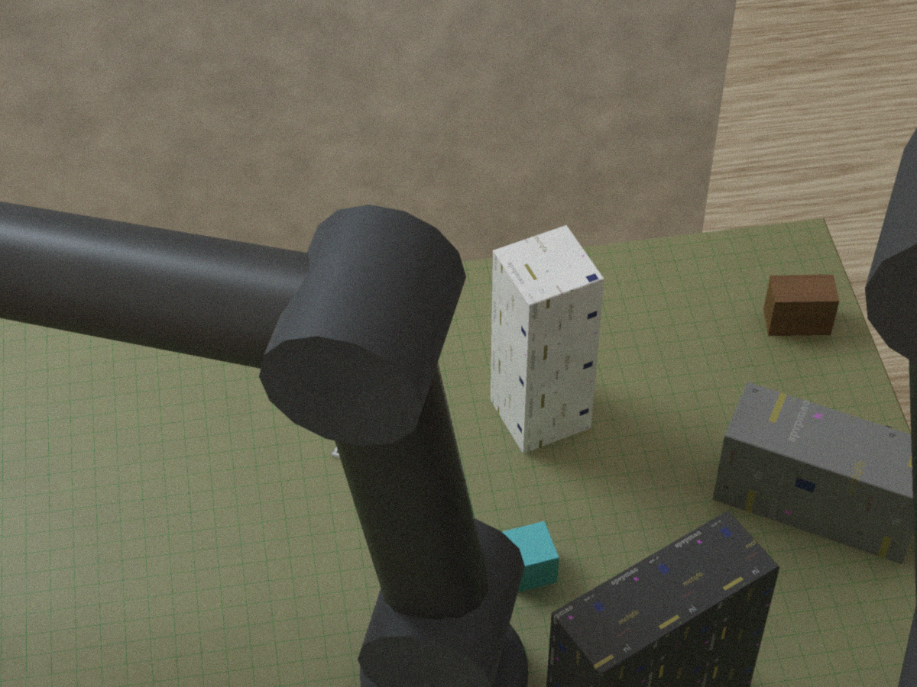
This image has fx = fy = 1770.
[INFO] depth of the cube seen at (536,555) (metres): 1.43
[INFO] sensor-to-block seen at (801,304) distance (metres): 1.60
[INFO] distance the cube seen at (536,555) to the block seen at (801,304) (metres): 0.36
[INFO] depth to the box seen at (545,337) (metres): 1.43
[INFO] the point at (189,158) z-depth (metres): 2.02
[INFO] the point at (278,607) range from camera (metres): 1.44
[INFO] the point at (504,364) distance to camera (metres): 1.50
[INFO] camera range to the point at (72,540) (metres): 1.49
